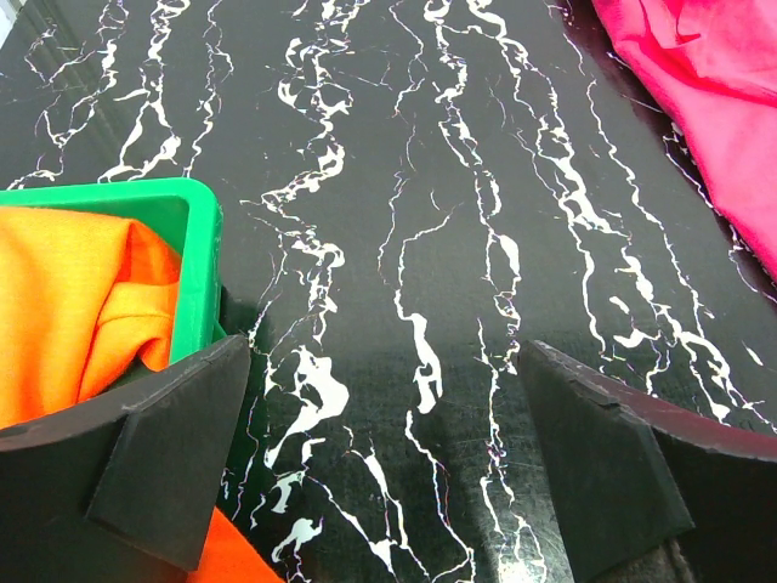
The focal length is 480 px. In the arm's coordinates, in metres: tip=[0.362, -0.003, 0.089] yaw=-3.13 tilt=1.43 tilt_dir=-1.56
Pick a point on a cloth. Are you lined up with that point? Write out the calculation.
Cloth: pixel (702, 55)
Where the gripper would land if it went straight down: (383, 431)
Gap right in the picture ≈ 0.220 m
Gap up in the picture ≈ 0.258 m
Picture right, in the arm's axes = (cos(yaw), sin(yaw)) = (cos(-3.13), sin(-3.13)) = (-1.000, -0.012)
Picture up, in the arm's axes = (-sin(yaw), cos(yaw)) = (0.012, -1.000)
Move = gap right × picture right + gap up × picture up = 0.220 × (-1.000, -0.012) + 0.258 × (0.012, -1.000) = (-0.217, -0.261) m
Target = tip + move = (0.362, -0.003) + (-0.217, -0.261) = (0.145, -0.264) m
Distance to move = √((-0.217)² + (-0.261)²) = 0.339 m
Lined up (within 0.02 m)? 0.339 ≥ 0.02, so no
